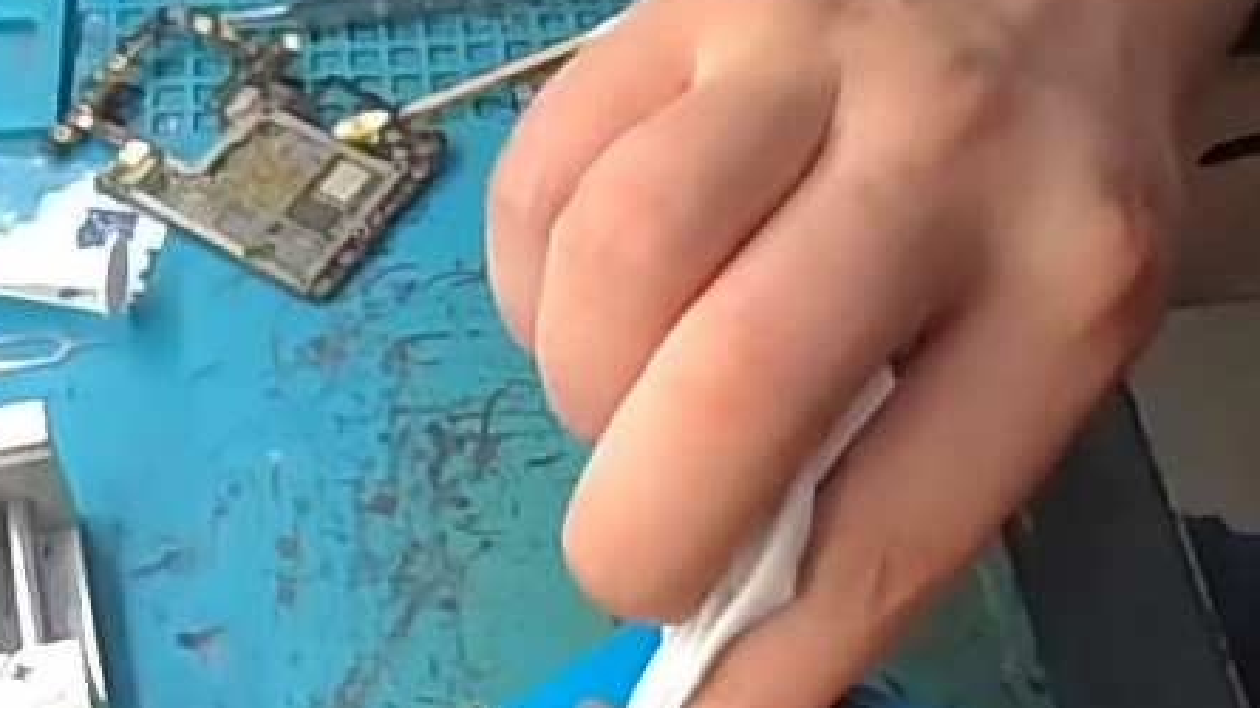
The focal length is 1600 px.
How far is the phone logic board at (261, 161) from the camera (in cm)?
30.9
